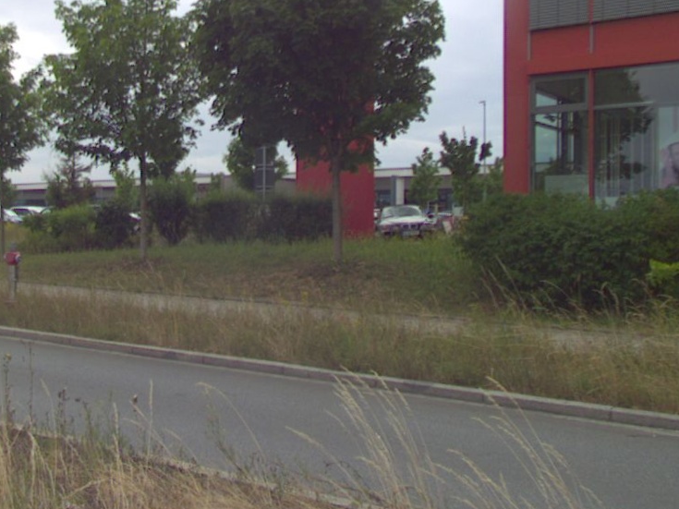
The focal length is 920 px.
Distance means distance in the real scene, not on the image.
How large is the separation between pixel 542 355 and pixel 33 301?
8.63m

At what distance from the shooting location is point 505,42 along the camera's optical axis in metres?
24.9

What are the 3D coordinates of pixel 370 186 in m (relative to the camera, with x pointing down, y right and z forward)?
(-1.89, 0.81, 27.01)

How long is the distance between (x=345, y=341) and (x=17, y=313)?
5382mm

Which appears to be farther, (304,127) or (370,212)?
(370,212)

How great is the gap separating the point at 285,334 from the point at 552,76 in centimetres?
1572

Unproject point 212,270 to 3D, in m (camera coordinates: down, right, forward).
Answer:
(0.34, -2.81, 20.46)

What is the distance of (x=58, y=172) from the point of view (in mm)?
33951

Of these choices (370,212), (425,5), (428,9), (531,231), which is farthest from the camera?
(370,212)

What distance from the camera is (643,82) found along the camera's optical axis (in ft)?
95.7

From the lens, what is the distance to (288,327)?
1102 centimetres

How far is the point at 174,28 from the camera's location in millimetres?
21085

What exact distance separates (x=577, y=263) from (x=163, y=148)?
10.8 m

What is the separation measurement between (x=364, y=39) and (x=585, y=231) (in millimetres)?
4989

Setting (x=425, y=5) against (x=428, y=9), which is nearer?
(x=428, y=9)

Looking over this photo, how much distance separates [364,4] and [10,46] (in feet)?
40.2

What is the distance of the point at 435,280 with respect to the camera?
1813 centimetres

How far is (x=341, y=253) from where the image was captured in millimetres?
19354

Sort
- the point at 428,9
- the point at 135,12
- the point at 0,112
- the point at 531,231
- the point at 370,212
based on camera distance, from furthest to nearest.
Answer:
the point at 370,212, the point at 0,112, the point at 135,12, the point at 428,9, the point at 531,231

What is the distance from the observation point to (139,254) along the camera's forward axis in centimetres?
2385

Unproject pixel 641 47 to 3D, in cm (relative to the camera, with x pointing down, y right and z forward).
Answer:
(-471, 684, 2324)

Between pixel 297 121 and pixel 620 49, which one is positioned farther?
pixel 620 49

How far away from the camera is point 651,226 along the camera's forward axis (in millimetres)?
15443
